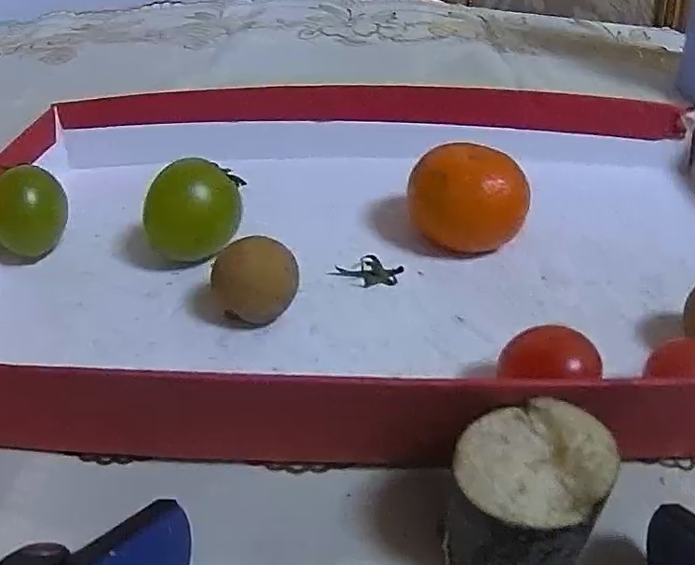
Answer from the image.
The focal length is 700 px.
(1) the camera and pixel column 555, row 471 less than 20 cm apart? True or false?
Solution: True.
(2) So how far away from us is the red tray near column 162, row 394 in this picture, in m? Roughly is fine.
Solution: It's 0.15 m away.
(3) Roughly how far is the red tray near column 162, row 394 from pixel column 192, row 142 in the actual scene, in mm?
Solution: Just about 187 mm.
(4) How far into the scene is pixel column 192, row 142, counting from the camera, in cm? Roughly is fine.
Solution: Around 31 cm.
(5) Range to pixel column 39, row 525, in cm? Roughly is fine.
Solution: Somewhere near 15 cm.
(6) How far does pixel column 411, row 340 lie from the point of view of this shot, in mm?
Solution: Pixel column 411, row 340 sits about 211 mm away.
